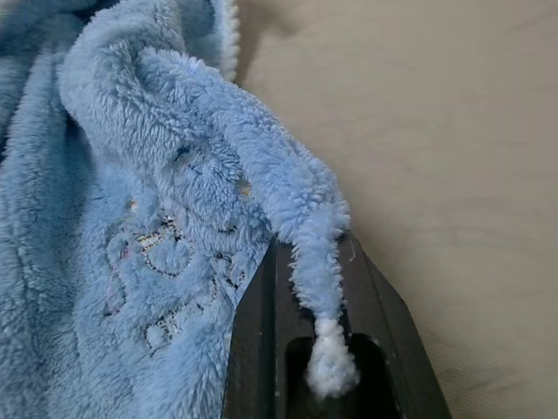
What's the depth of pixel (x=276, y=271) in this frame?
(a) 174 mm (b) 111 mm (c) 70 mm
(c) 70 mm
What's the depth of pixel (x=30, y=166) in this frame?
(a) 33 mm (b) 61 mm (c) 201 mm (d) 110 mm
(d) 110 mm
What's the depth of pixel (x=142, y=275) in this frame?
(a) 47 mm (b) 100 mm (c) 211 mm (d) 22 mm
(b) 100 mm
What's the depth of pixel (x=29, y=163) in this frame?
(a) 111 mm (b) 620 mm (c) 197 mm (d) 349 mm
(a) 111 mm
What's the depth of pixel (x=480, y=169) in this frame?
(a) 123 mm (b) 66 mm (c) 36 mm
(a) 123 mm
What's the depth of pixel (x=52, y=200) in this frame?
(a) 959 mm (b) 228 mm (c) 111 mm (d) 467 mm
(c) 111 mm
